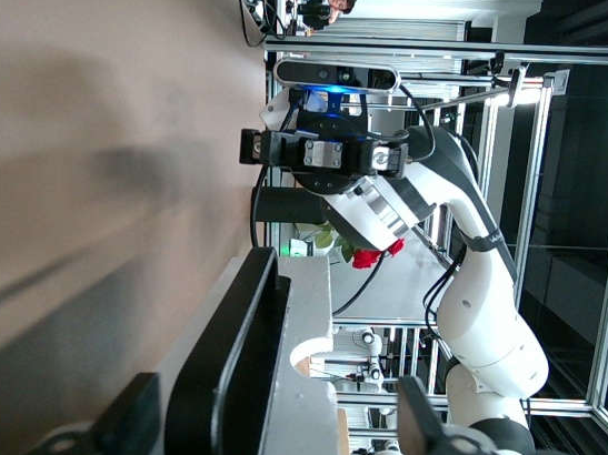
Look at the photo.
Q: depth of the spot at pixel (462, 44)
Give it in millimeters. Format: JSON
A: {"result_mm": 1233}
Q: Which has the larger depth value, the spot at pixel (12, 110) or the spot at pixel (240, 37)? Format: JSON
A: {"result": "spot at pixel (240, 37)"}
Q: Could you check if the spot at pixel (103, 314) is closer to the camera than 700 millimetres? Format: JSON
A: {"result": true}
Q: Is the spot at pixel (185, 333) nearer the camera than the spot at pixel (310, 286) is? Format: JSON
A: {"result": true}
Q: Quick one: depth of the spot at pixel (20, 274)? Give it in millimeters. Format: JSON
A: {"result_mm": 257}
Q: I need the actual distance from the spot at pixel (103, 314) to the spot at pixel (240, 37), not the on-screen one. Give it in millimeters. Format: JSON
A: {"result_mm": 735}
